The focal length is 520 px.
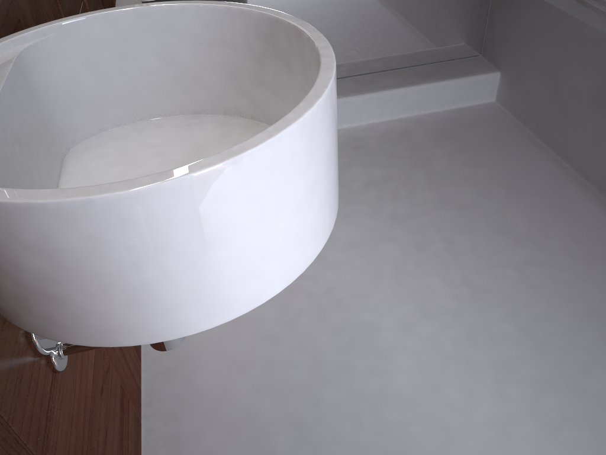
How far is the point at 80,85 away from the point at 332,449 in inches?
33.5

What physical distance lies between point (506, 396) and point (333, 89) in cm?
95

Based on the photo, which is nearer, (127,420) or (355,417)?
(127,420)

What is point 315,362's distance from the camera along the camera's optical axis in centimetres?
127

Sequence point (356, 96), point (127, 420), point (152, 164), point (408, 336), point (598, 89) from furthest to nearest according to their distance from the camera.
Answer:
point (356, 96), point (598, 89), point (408, 336), point (127, 420), point (152, 164)

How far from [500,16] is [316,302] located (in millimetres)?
1385

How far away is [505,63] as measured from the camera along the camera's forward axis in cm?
206

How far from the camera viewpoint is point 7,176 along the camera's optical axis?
50 centimetres

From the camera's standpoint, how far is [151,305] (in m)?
0.44

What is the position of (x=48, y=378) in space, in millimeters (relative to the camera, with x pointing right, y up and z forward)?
(-343, -203, 708)

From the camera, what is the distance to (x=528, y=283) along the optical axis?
142 cm

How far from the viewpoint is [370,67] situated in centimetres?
213

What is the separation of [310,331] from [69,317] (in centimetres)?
94

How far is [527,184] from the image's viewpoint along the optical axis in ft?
5.72

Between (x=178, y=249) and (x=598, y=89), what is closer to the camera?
(x=178, y=249)

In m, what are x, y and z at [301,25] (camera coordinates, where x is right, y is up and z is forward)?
(0.00, 0.22, 0.58)

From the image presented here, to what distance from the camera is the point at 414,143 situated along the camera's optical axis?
1.97m

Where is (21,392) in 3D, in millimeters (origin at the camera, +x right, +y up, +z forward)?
(-333, -194, 619)

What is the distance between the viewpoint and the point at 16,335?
0.64m

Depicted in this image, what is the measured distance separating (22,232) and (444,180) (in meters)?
1.57

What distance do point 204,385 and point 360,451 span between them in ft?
1.28

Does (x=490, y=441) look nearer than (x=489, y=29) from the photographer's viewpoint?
Yes

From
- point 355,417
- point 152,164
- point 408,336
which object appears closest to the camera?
point 152,164
